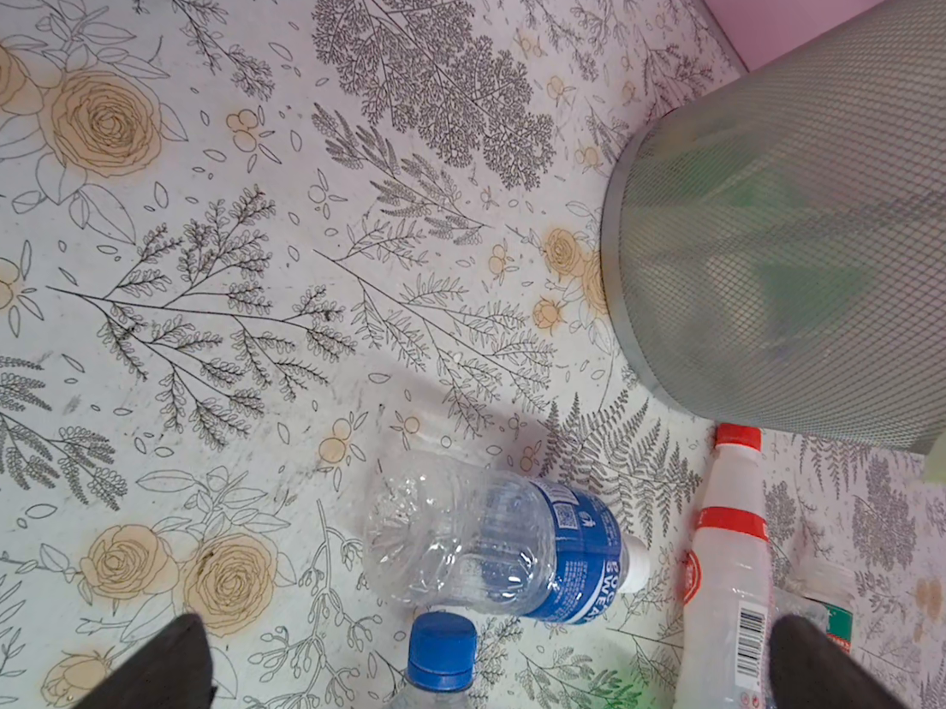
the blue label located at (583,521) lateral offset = 4.7 cm to the right
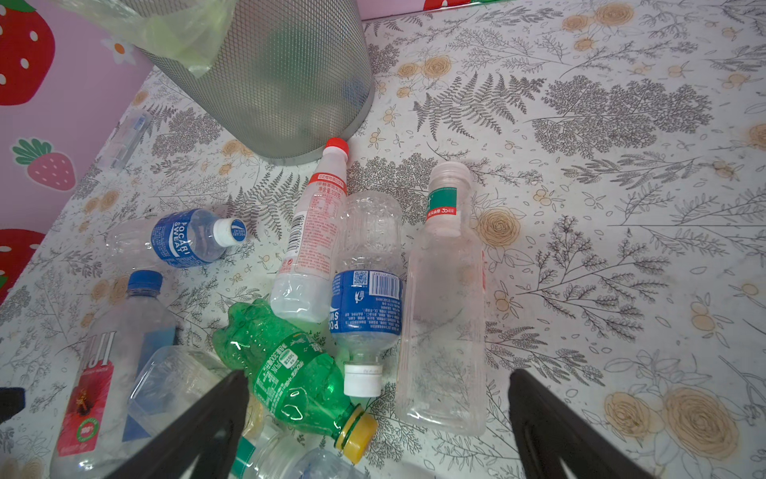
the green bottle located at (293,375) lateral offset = 6.3 cm to the left
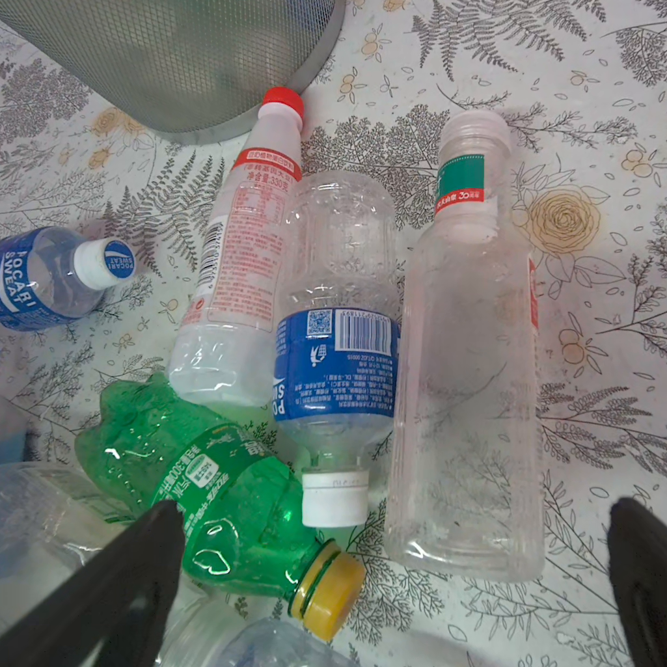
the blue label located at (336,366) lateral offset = 2.5 cm to the left
